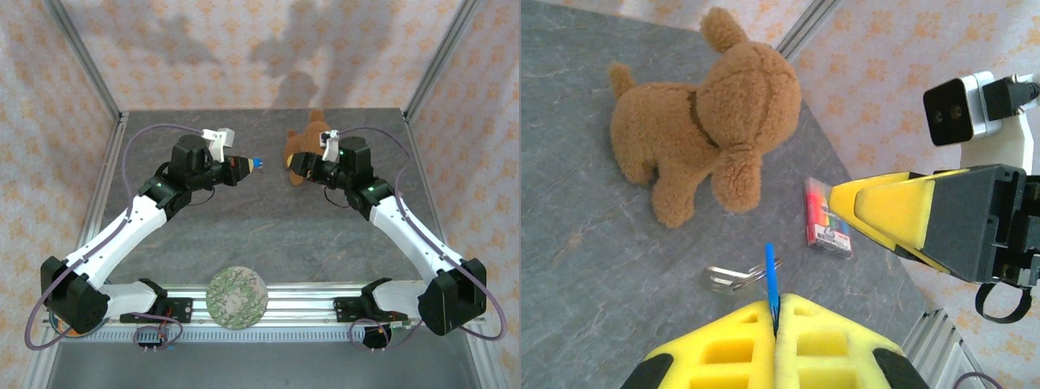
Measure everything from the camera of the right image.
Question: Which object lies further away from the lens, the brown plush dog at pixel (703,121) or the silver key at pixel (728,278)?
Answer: The silver key.

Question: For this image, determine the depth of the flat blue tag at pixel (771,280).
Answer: 9.4 cm.

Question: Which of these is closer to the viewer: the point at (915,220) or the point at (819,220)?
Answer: The point at (915,220).

